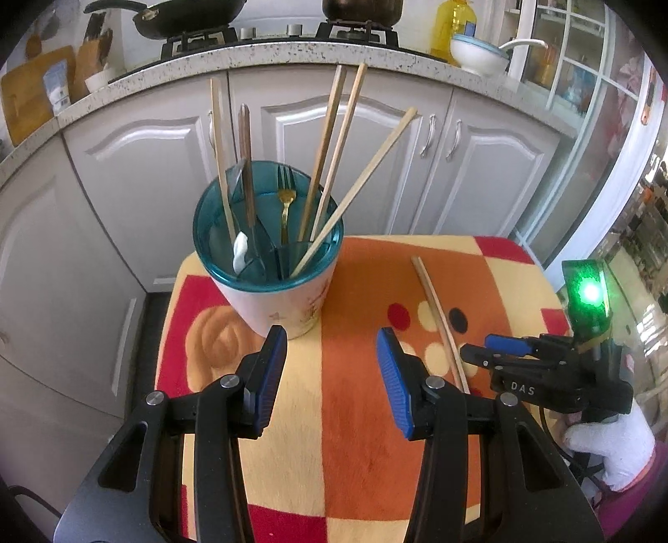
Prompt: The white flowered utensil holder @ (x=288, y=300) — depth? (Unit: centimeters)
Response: 18.4 cm

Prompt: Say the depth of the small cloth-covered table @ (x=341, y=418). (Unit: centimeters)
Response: 21.7 cm

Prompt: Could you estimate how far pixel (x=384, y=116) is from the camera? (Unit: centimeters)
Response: 44.2 cm

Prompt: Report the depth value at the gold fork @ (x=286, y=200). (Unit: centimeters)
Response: 23.6 cm

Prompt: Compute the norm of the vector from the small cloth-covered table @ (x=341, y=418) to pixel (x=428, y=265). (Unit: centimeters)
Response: 23.2 cm

